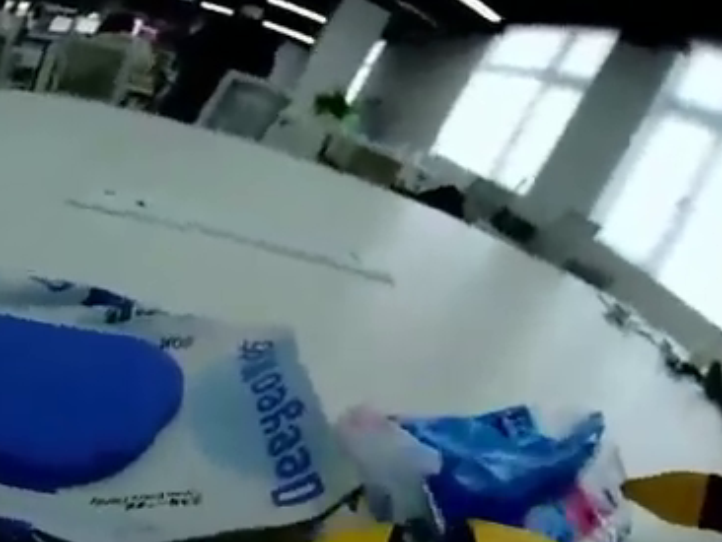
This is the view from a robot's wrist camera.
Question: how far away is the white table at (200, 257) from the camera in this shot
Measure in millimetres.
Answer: 273 millimetres

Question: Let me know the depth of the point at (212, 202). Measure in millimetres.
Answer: 387 millimetres

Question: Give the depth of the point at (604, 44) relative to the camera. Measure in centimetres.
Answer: 269.3 centimetres

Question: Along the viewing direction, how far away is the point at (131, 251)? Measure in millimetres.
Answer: 240 millimetres

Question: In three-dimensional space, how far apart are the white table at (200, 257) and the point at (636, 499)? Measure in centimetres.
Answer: 29.8 centimetres

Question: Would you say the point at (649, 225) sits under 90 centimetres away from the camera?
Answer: nope

